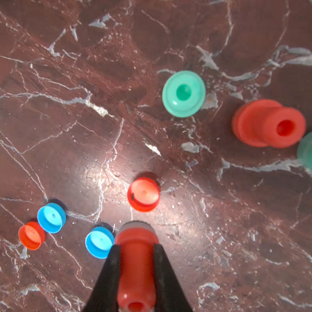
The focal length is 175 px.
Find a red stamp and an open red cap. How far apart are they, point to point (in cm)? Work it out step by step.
Red stamp: pixel (135, 269), depth ≈ 7.7 cm
Open red cap: pixel (143, 194), depth ≈ 14.2 cm
Offset in the image plane ≈ 1.8 cm
Depth offset = 14.2 - 7.7 = 6.5 cm
Straight-line distance = √(offset in the image plane² + depth offset²) = √(1.8² + 6.5²) = 6.7 cm
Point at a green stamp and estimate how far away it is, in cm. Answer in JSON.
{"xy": [183, 93], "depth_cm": 8.9}
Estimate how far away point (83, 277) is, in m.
0.183
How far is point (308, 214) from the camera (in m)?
0.122
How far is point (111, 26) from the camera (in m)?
0.124
